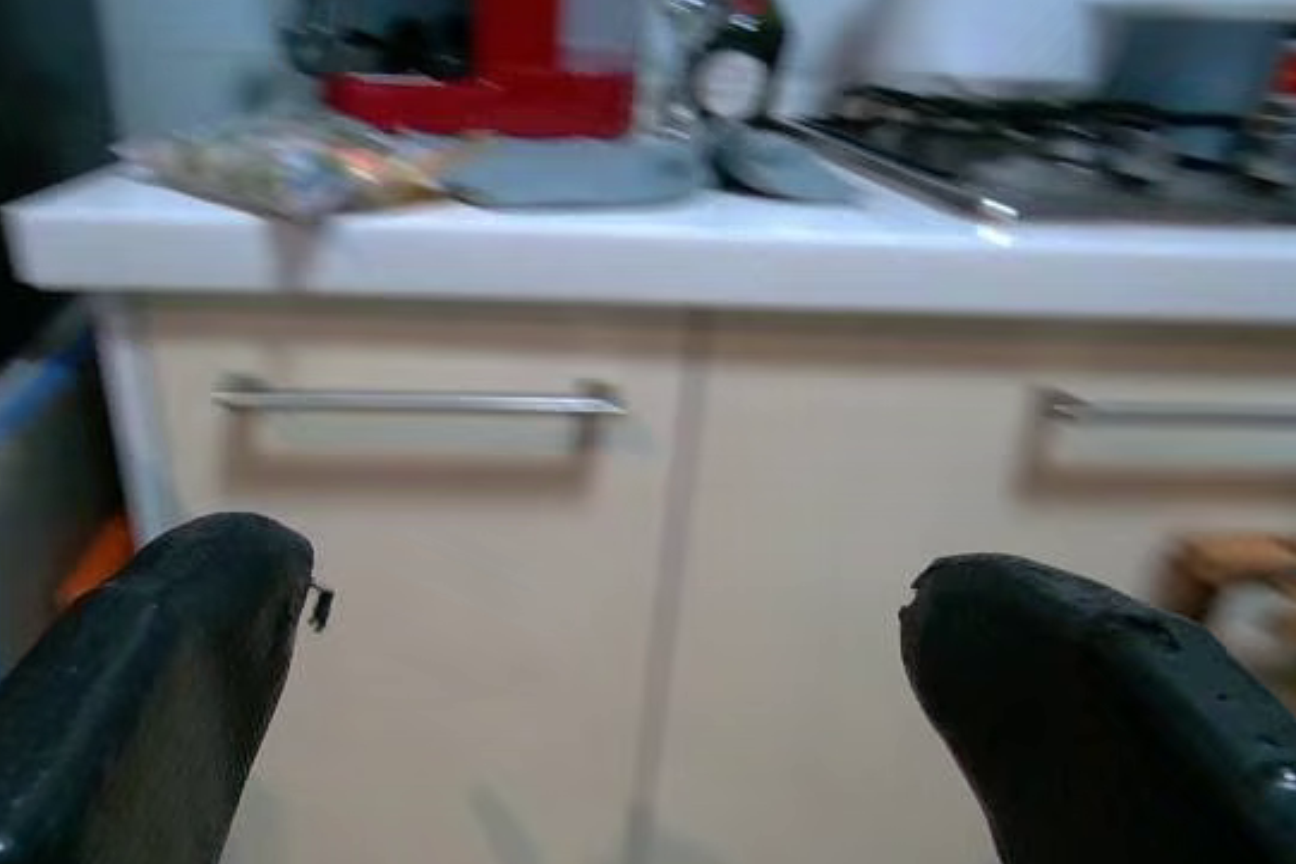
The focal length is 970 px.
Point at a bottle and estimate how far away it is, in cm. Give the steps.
Position in the image: (736, 63)
Edges: (720, 14), (785, 30)
Apparent span = √((785 − 720)² + (30 − 14)²) = 67 px
Actual span ≈ 6.0 cm
Depth = focal length × actual span / apparent span = 970 × 6.0 / 67 = 86.9 cm
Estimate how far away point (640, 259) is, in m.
0.475
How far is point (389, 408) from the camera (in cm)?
50.4
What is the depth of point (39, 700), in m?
0.064
